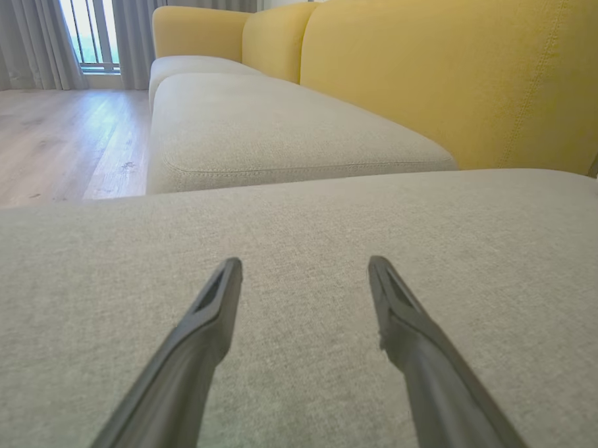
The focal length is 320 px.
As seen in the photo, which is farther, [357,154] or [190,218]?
[357,154]

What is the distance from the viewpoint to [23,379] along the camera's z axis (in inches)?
4.33

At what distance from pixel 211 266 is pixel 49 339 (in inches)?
3.02

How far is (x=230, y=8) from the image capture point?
10.183 ft

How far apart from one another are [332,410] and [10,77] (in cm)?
386.3

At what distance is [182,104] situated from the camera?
741mm

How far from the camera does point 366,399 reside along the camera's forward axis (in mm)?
112

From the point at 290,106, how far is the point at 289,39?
0.98 metres

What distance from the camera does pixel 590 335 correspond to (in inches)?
5.79

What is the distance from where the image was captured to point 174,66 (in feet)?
5.34

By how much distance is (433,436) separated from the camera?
6.0 cm

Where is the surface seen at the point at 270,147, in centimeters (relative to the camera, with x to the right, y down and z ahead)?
(-4.4, -11.8, 50.8)

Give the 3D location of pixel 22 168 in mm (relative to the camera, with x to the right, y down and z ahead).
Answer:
(-1105, -225, 1277)

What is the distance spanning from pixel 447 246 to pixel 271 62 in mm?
1814

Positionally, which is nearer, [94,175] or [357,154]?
[357,154]

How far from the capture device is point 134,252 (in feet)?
0.60

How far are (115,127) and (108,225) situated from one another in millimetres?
1990

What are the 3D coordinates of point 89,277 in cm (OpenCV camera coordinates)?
(-10.6, 2.7, 16.1)

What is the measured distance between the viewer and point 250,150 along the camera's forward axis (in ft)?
1.62

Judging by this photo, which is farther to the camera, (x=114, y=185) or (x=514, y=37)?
(x=114, y=185)

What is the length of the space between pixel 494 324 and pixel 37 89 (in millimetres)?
3798

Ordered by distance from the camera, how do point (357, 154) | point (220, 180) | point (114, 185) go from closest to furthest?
1. point (220, 180)
2. point (357, 154)
3. point (114, 185)

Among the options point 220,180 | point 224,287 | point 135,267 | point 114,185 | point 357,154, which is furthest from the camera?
point 114,185
